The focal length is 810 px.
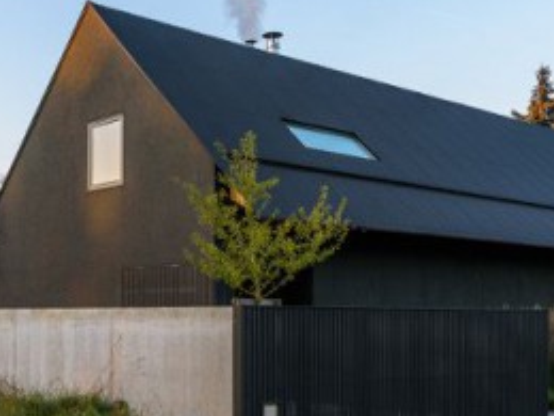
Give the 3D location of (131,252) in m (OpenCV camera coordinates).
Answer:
(-2.47, 0.76, 13.50)

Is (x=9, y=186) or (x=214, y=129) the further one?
(x=9, y=186)

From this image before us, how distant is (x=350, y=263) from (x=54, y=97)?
7.02m

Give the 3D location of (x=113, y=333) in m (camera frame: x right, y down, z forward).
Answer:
(-1.83, 1.41, 8.89)

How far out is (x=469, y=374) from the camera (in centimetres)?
983

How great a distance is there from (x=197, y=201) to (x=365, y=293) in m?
3.68

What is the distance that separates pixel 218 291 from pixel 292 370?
394cm

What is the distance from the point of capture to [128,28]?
48.4 ft

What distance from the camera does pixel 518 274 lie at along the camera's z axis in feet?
52.7

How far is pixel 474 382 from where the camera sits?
9869mm

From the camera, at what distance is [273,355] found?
784cm

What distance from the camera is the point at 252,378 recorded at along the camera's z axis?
767 centimetres

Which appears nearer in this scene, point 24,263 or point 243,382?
point 243,382

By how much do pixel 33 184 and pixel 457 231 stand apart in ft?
26.9

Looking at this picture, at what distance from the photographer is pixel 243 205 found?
1094 cm

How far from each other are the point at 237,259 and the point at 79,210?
6.43 meters

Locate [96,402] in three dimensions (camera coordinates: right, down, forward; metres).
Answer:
(-2.00, 2.15, 8.70)

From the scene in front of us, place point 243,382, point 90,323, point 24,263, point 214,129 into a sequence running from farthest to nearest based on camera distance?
point 24,263 > point 214,129 > point 90,323 > point 243,382

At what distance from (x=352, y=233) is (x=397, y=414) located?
167 inches

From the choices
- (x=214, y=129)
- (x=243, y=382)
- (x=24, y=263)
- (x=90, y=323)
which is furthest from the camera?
(x=24, y=263)

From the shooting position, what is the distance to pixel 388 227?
1268 cm

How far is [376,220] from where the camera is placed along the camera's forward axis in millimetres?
12623

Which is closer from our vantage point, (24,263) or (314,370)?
(314,370)
